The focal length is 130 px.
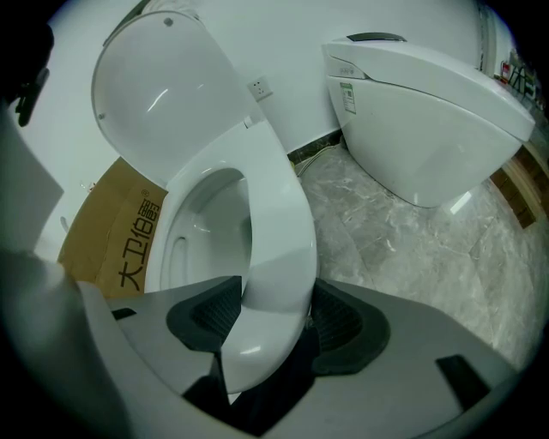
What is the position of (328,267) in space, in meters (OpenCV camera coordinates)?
(0.197, 0.193, 0.441)

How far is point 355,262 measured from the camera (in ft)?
1.331

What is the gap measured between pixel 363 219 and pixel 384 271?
210 mm

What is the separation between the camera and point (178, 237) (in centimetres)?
28.5

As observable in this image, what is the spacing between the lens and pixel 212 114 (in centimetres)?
22.2

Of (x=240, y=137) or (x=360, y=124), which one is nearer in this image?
(x=240, y=137)

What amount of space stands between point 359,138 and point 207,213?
1.980 ft

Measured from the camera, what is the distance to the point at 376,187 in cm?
47.8

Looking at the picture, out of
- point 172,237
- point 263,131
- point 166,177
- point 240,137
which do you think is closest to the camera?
point 263,131

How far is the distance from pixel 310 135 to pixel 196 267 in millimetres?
763

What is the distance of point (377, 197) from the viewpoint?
459 millimetres

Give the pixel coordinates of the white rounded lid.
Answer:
[164,95]

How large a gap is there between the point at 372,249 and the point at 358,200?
214mm

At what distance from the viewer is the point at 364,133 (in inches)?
13.95

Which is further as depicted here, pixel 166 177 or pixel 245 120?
pixel 166 177

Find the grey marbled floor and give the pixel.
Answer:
(412, 249)

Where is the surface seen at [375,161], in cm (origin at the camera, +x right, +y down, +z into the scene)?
(38.9, -21.1, 41.3)

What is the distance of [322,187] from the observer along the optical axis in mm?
609

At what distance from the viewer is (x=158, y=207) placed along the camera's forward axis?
1.451 ft

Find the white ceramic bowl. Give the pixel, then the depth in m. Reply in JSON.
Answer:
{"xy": [193, 227], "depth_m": 0.333}
